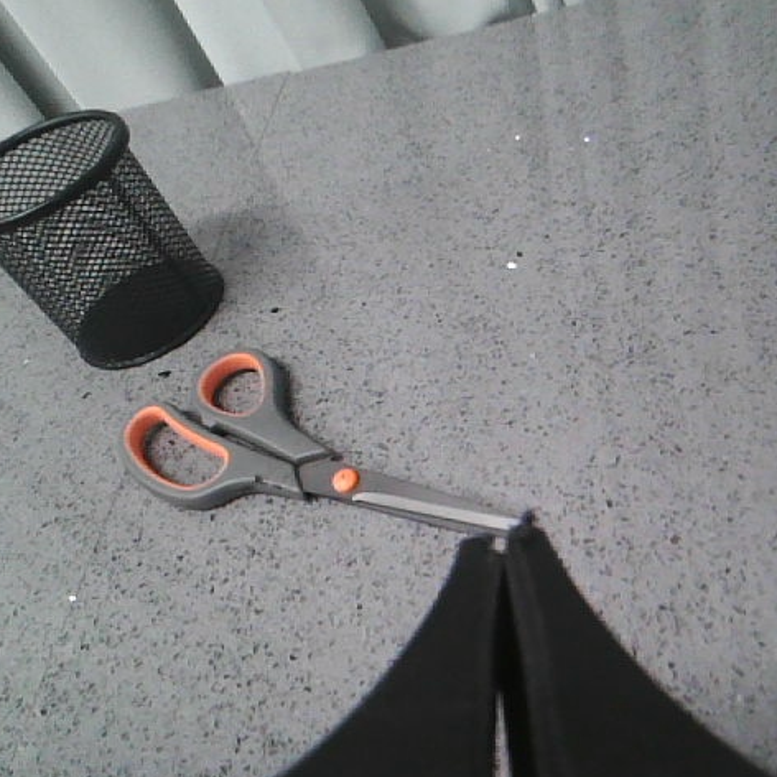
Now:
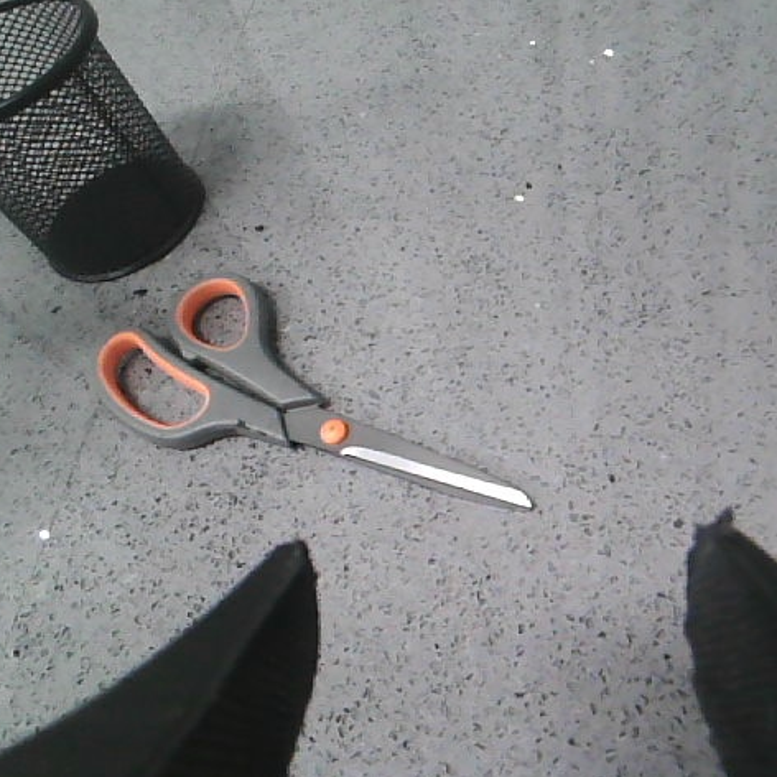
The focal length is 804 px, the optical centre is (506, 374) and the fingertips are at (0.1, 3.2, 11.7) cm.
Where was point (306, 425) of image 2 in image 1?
[319, 477]
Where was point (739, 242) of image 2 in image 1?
[715, 287]
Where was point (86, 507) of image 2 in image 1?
[112, 570]
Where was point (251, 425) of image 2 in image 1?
[267, 480]
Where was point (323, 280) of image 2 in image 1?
[333, 350]
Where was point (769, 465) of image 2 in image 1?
[757, 479]
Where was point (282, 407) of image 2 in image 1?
[296, 462]
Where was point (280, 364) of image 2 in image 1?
[294, 425]
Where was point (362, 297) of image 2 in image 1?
[370, 361]
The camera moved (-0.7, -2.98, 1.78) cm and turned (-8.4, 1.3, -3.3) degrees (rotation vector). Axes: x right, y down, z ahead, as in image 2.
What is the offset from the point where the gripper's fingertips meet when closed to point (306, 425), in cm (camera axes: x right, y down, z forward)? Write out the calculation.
Same point in image 1: (319, 477)
Lens distortion: small
Corrected for the turn = (319, 477) rotated by (8.4, -1.3, 3.3) degrees = (299, 347)
Shift in y = 347 − 425 = -78 px
Pixels from centre = 347 − 374 = -27 px
Depth = (focal length × move down − pixels from centre × move ahead) / shift = (804 × (-2.98) − (-27) × 1.78) / (-78) = (-2395.92 − (-48.06)) / (-78) = -2347.86 / (-78) = 30.1 cm
Right of the camera = (x − centre x) × depth / focal length = (306 − 506) × 30.1 / 804 = -7.5 cm
Down from the camera = (y − centre y) × depth / focal length = (425 − 374) × 30.1 / 804 = 1.9 cm
From the fingertips = (right, down, depth) − fingertips = (-7.5, 1.9, 30.1) − (0.1, 3.2, 11.7) = (-7.6, -1.3, 18.4) cm
Would the fingertips close on that exact spot? no
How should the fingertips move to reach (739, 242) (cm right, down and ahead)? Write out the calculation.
Same point in image 1: (715, 287)
Lens distortion: small
Corrected for the turn = (715, 287) rotated by (8.4, -1.3, 3.3) degrees = (709, 178)
Shift in y = 178 − 242 = -64 px
Pixels from centre = 178 − 374 = -196 px
Depth = (focal length × move down − pixels from centre × move ahead) / shift = (804 × (-2.98) − (-196) × 1.78) / (-64) = (-2395.92 − (-348.88)) / (-64) = -2047.04 / (-64) = 32.0 cm
Right of the camera = (x − centre x) × depth / focal length = (739 − 506) × 32.0 / 804 = 9.3 cm
Down from the camera = (y − centre y) × depth / focal length = (242 − 374) × 32.0 / 804 = -5.3 cm
From the fingertips = (right, down, depth) − fingertips = (9.3, -5.3, 32.0) − (0.1, 3.2, 11.7) = (9.2, -8.5, 20.3) cm
Would the fingertips close on that exact spot? no
